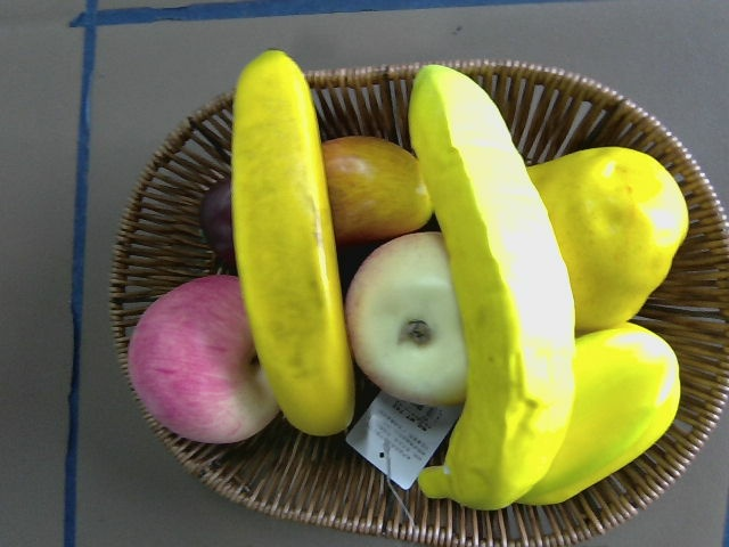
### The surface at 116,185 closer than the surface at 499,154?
No.

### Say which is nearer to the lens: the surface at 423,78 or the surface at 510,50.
The surface at 423,78.

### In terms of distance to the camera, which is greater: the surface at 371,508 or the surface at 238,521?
The surface at 238,521.

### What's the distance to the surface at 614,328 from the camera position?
~22 centimetres.

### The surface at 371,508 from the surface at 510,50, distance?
~25 centimetres.

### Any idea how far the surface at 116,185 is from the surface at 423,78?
~23 centimetres.

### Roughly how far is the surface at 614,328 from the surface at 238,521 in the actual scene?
~26 centimetres.

